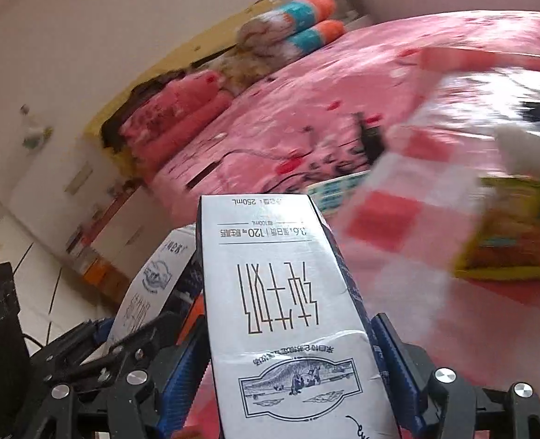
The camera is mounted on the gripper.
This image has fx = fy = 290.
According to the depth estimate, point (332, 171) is 52.0 cm from the camera.
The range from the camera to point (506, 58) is 27.1 cm.
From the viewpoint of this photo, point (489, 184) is 17.5 cm away.
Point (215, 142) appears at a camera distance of 120.0 cm.
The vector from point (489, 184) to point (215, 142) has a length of 114.4 cm.
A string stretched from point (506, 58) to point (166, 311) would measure 53.5 cm.
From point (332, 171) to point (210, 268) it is 45.2 cm.
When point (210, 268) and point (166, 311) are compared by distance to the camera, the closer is point (210, 268).
